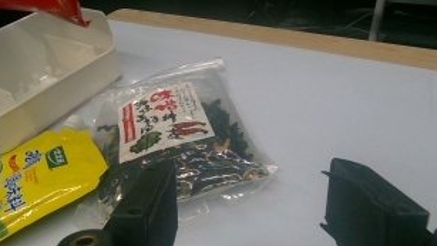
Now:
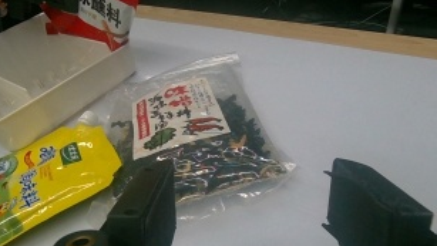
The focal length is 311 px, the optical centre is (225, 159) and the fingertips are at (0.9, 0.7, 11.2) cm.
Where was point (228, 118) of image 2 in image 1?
[212, 122]
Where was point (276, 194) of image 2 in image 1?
[259, 195]
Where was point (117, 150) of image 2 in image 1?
[103, 153]
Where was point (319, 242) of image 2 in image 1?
[305, 242]
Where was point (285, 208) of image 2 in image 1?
[267, 209]
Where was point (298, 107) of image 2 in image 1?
[280, 111]
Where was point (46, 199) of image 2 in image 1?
[32, 203]
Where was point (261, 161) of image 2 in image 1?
[244, 164]
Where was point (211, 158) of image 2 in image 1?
[195, 161]
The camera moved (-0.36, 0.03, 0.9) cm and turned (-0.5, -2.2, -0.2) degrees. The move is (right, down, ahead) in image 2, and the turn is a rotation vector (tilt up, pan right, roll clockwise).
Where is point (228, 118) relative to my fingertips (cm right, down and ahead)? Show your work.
Same point in image 1: (212, 122)
Lens distortion: small
Without the rotation = (212, 122) rotated by (0.5, 2.2, 0.2) degrees = (224, 119)
Parallax in x = 224 - 228 = -4 px, too small to triangulate
Depth ~ 32.9 cm
Right of the camera = (x - centre x) * depth / focal length = (228 - 225) * 32.9 / 311 = 0.3 cm
Down from the camera = (y - centre y) * depth / focal length = (118 - 159) * 32.9 / 311 = -4.3 cm
From the fingertips = (right, down, depth) - fingertips = (0.3, -4.3, 32.9) - (0.9, 0.7, 11.2) = (-0.6, -5.0, 21.7) cm
Between the fingers? no
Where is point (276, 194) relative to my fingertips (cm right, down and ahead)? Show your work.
Same point in image 1: (259, 195)
Lens distortion: small
Without the rotation = (259, 195) rotated by (0.5, 2.2, 0.2) degrees = (271, 193)
Parallax in x = 271 - 276 = -5 px, too small to triangulate
Depth ~ 28.3 cm
Right of the camera = (x - centre x) * depth / focal length = (276 - 225) * 28.3 / 311 = 4.6 cm
Down from the camera = (y - centre y) * depth / focal length = (194 - 159) * 28.3 / 311 = 3.2 cm
From the fingertips = (right, down, depth) - fingertips = (4.6, 3.2, 28.3) - (0.9, 0.7, 11.2) = (3.7, 2.5, 17.1) cm
Between the fingers? no
